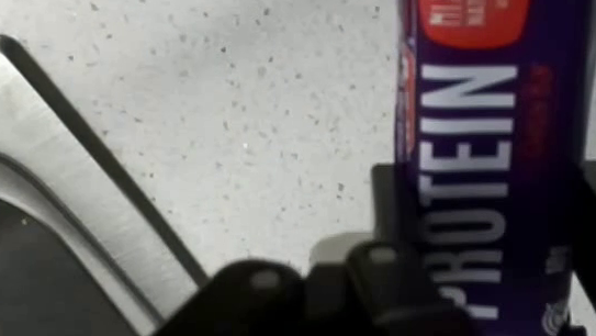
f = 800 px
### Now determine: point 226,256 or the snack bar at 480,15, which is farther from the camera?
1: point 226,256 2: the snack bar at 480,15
1

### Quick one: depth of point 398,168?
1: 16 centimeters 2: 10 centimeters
1

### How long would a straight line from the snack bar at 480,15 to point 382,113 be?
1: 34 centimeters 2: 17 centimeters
2

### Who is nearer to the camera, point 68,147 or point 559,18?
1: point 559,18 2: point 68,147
1

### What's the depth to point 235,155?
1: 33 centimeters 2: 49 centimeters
1

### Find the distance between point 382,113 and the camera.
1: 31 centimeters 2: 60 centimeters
1

